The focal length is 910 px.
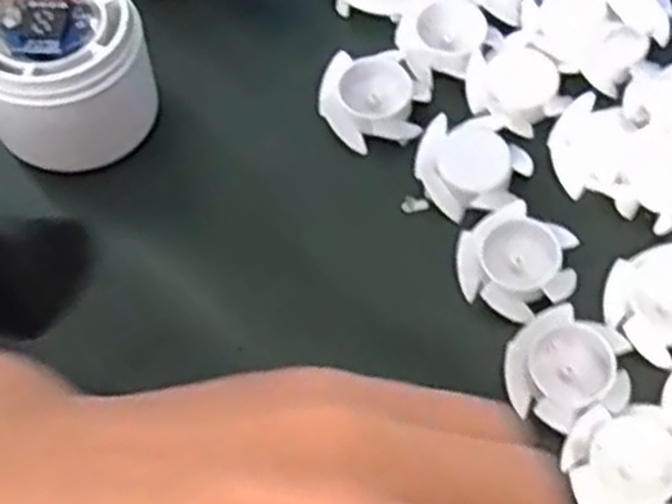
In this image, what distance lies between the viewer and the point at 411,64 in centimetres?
35.4

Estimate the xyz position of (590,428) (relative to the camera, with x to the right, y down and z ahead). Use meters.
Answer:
(0.081, 0.056, 0.279)

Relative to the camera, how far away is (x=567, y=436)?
284mm

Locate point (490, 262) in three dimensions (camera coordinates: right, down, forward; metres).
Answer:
(0.055, 0.004, 0.318)

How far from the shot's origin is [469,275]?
0.315 metres

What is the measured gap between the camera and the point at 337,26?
14.73 inches

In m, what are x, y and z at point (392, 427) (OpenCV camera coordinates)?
(0.012, 0.036, 0.183)

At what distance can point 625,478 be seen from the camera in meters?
0.275

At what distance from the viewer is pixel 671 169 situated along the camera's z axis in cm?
31.2

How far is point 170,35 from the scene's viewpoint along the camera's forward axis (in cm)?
38.3

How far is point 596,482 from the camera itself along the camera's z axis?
0.901ft

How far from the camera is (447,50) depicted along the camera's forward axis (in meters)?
0.355
